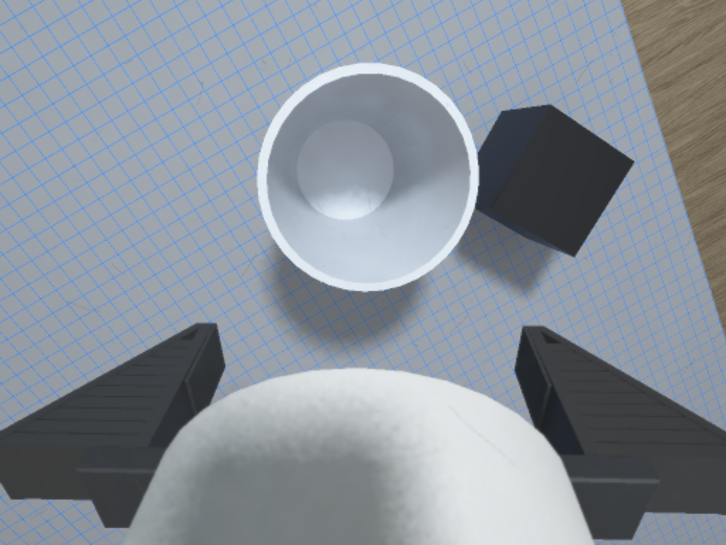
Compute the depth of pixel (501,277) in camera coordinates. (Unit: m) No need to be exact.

0.26 m.

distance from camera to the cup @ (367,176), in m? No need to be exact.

0.23 m.

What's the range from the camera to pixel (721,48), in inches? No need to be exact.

35 in.

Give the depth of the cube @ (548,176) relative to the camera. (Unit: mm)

199 mm.

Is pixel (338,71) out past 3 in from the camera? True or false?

True.

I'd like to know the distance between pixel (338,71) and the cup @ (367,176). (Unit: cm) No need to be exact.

8 cm.

